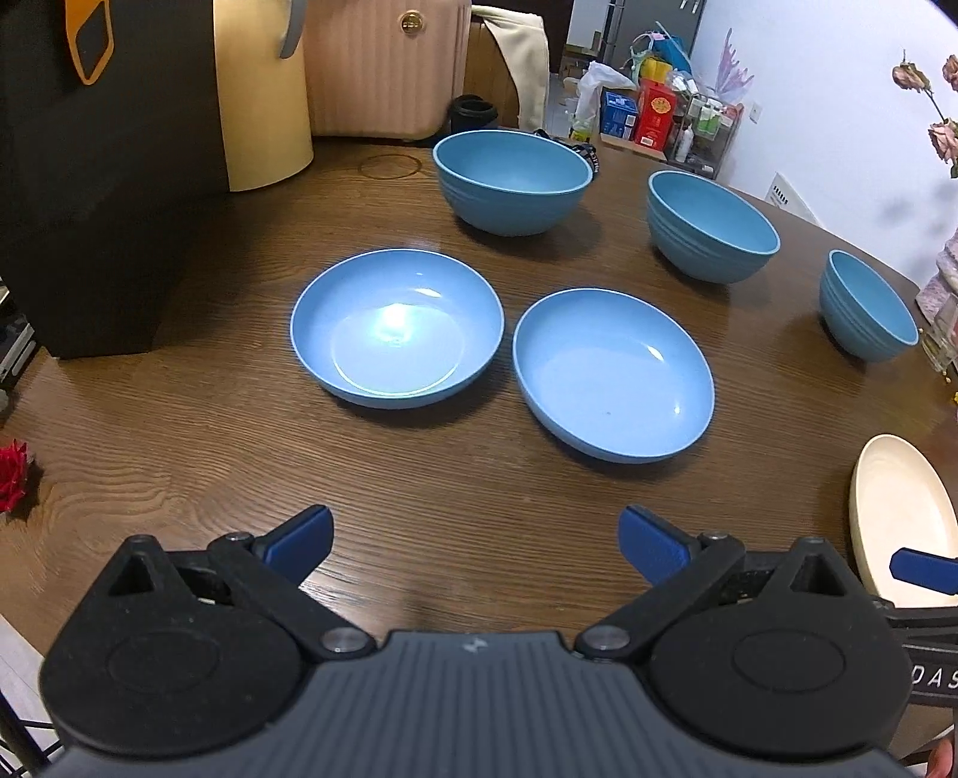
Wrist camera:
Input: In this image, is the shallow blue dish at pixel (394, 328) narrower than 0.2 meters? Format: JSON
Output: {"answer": true}
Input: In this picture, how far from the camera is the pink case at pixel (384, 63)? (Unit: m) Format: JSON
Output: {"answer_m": 0.422}
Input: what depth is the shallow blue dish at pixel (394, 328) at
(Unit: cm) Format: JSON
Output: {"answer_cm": 31.5}
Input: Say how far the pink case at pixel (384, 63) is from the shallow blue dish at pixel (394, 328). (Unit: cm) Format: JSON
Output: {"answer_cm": 37.6}
